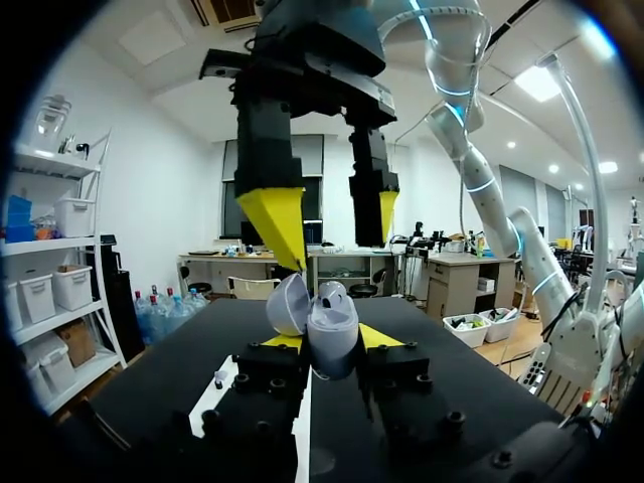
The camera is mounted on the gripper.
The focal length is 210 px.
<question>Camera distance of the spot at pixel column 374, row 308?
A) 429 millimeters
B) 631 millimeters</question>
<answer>B)</answer>
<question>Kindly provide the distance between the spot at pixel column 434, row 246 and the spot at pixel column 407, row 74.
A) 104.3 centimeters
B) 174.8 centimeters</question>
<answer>B)</answer>
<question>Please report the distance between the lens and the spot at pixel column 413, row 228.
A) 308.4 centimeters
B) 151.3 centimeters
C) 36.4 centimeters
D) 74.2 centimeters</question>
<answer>A)</answer>
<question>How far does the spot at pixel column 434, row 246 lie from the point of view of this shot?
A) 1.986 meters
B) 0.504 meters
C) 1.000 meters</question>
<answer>A)</answer>
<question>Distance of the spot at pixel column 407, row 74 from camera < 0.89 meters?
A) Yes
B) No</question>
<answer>B)</answer>
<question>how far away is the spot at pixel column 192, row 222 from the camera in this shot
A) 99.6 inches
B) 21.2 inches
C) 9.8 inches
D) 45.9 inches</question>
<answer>A)</answer>
